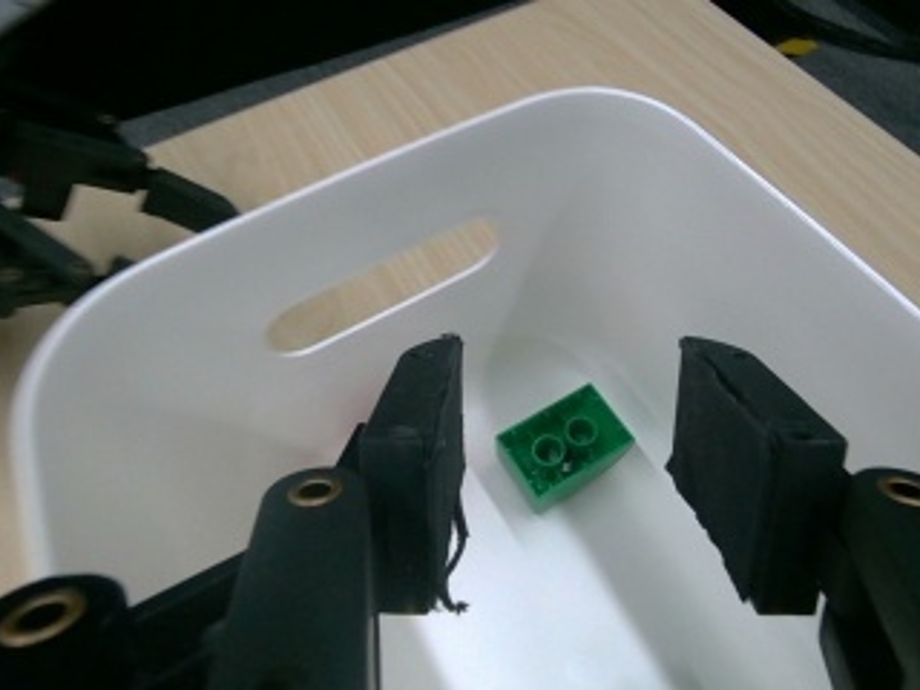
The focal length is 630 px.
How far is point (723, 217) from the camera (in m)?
0.18
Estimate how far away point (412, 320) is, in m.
0.23
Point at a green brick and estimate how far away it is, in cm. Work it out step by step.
Pixel: (562, 447)
Endpoints: (516, 476), (612, 413)
Span in the image = √((612 - 516)² + (476 - 413)²) = 115 px
Real span ≈ 4.7 cm
Depth = focal length × real span / span in the image = 630 × 4.7 / 115 = 25.7 cm
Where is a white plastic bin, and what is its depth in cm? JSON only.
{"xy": [659, 251], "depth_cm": 21.0}
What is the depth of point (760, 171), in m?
0.37
